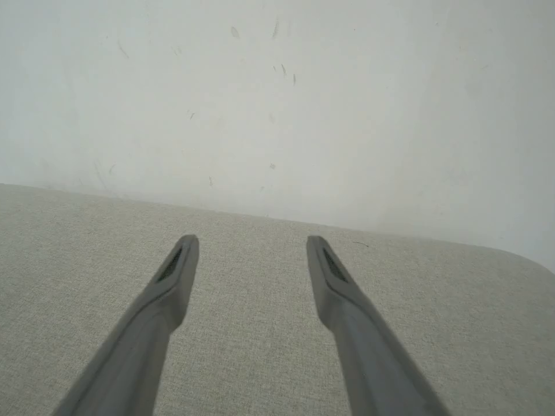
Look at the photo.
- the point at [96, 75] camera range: 49.1 centimetres
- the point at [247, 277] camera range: 31.7 centimetres
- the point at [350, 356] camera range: 6.7 centimetres
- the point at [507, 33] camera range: 38.9 centimetres
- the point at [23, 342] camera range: 21.8 centimetres
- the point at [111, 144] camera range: 56.1 centimetres
